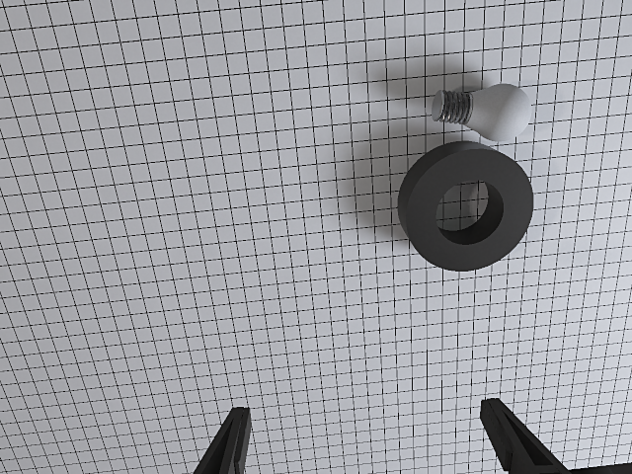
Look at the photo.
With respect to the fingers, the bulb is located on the right.
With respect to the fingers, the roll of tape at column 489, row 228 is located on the right.
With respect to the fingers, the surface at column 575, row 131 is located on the right.
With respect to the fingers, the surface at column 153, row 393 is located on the left.
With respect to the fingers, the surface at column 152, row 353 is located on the left.
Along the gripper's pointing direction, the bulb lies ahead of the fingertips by 104 millimeters.
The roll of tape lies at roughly 236 millimeters from the camera.
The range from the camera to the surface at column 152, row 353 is 268 millimeters.
